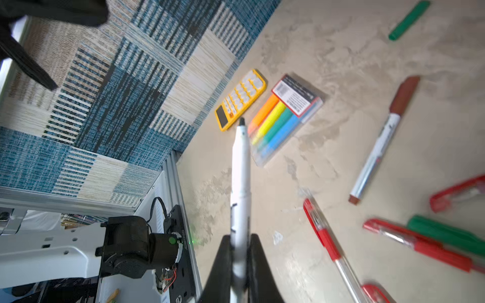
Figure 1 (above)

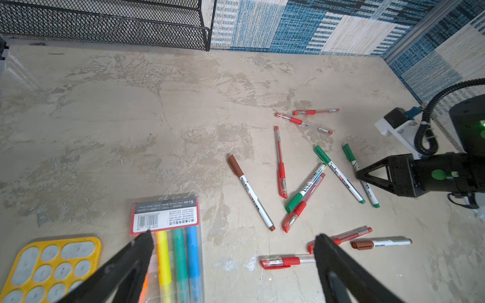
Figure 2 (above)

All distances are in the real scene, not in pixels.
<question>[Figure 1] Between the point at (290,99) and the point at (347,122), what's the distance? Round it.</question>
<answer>9 centimetres</answer>
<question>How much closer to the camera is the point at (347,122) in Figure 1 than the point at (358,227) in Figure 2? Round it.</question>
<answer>10 centimetres</answer>
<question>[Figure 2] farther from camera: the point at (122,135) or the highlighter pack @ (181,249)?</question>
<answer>the point at (122,135)</answer>
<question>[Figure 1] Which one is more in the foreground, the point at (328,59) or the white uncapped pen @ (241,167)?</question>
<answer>the white uncapped pen @ (241,167)</answer>
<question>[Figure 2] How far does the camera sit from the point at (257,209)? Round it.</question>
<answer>30 centimetres</answer>
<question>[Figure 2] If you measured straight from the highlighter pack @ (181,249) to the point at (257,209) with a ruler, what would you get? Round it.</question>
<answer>13 centimetres</answer>
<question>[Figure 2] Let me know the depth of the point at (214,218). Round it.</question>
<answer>27 centimetres</answer>
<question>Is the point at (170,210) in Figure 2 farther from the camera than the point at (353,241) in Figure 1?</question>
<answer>yes</answer>
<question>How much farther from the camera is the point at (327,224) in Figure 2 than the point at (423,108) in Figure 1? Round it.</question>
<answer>14 centimetres</answer>
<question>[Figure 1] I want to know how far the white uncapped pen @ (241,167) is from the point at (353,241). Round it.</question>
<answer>18 centimetres</answer>
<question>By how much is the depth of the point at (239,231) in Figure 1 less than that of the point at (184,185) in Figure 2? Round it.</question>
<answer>21 centimetres</answer>
